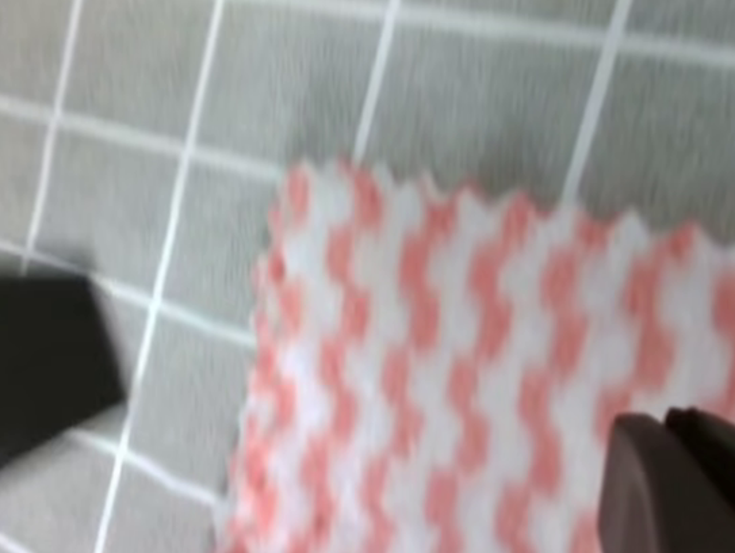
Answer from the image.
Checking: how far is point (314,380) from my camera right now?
about 18.6cm
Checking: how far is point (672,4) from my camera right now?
about 15.6cm
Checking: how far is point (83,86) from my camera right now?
about 22.4cm
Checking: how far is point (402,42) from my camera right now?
about 18.0cm
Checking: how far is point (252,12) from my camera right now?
about 19.9cm
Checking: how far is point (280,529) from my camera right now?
about 18.9cm
